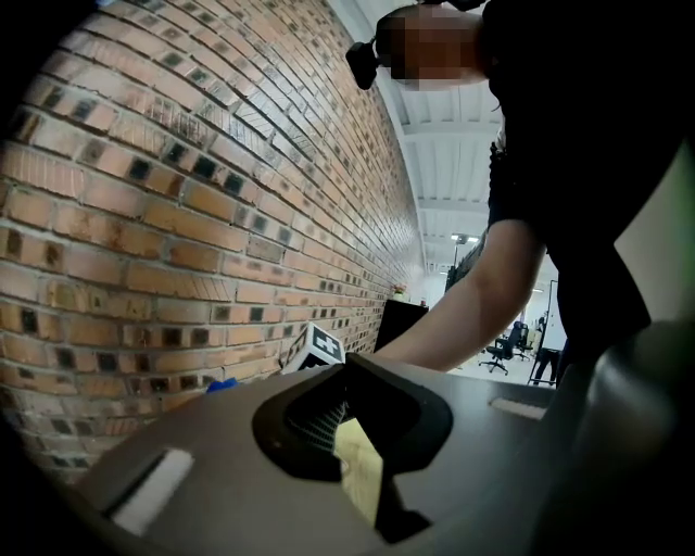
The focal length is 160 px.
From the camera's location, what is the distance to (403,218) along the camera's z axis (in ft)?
5.640

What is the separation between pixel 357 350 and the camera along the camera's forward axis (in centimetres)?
118.1

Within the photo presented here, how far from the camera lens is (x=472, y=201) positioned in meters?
2.397

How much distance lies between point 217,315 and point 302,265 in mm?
305

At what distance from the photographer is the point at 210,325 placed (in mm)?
314

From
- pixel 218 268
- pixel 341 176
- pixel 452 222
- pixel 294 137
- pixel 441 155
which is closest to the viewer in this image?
pixel 218 268

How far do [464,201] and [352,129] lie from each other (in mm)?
2866

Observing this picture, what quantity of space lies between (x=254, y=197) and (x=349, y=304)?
2.339 ft

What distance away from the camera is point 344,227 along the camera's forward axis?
0.745 meters

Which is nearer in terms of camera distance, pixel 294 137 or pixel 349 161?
pixel 294 137

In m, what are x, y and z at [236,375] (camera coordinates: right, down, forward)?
(-0.323, 0.291, 0.379)

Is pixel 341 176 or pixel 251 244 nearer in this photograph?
pixel 251 244

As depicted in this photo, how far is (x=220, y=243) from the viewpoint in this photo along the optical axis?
317 mm

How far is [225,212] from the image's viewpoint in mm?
310

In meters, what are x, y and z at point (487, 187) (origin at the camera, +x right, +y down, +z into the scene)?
(2.199, -1.392, 1.937)

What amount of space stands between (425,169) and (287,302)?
2.631 metres

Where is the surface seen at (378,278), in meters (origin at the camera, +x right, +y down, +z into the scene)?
(0.246, 0.025, 1.286)

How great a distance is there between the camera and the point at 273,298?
1.550 ft

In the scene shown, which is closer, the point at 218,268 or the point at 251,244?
the point at 218,268

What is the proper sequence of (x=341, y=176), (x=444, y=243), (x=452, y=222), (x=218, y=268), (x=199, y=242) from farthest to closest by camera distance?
(x=444, y=243) → (x=452, y=222) → (x=341, y=176) → (x=218, y=268) → (x=199, y=242)

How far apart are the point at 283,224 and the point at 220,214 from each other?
0.185 metres

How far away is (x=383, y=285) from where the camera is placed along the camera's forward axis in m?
1.451

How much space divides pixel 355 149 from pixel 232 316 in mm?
877
